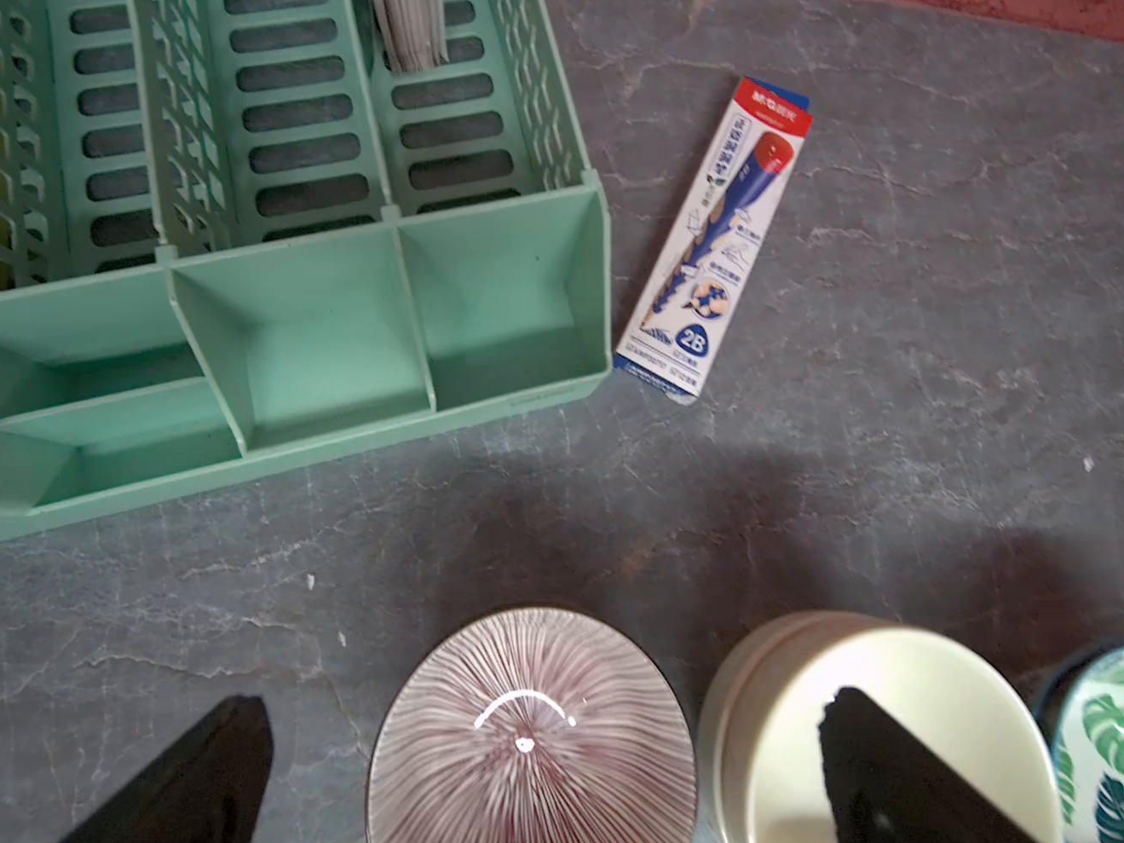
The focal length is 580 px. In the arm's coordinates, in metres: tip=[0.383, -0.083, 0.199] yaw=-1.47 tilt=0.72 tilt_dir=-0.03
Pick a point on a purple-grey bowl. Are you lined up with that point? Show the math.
Purple-grey bowl: pixel (527, 773)
Going straight down, the gripper lands at: (505, 627)
Offset right in the image ≈ 0.012 m
Offset up in the image ≈ -0.059 m
Image right, in the arm's axes = (cos(yaw), sin(yaw)) = (cos(-1.47), sin(-1.47)) = (0.101, -0.995)
Image up, in the arm's axes = (-sin(yaw), cos(yaw)) = (0.995, 0.101)
Move = offset right · image right + offset up · image up = 0.012 · (0.101, -0.995) + (-0.059) · (0.995, 0.101) = (-0.057, -0.018) m
Goal = tip + move = (0.383, -0.083) + (-0.057, -0.018) = (0.326, -0.101) m
Distance to move = √((-0.057)² + (-0.018)²) = 0.060 m
Lined up (within 0.02 m)? 0.060 ≥ 0.02, so no
